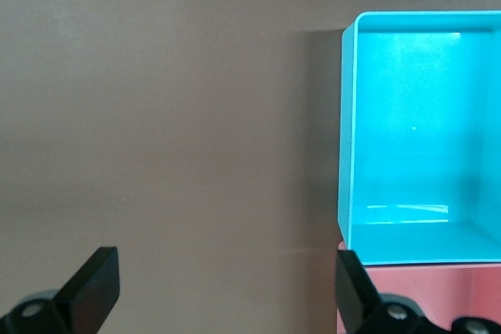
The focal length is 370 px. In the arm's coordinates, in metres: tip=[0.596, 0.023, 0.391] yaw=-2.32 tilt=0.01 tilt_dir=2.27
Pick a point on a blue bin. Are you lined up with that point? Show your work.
Blue bin: at (345, 139)
Spot straight below the gripper: (245, 129)
Error right in the image ≈ 0.137 m
Error up in the image ≈ -0.009 m
Image right, in the arm's axes = (cos(yaw), sin(yaw)) = (cos(-2.32), sin(-2.32)) = (-0.681, -0.732)
Image up, in the arm's axes = (-sin(yaw), cos(yaw)) = (0.732, -0.681)
Move = error right × image right + error up × image up = 0.137 × (-0.681, -0.732) + (-0.009) × (0.732, -0.681) = (-0.100, -0.094) m
New position = tip + move = (0.596, 0.023) + (-0.100, -0.094) = (0.496, -0.071) m
Distance to move = √((-0.100)² + (-0.094)²) = 0.137 m
Lined up (within 0.02 m)? 0.137 ≥ 0.02, so no
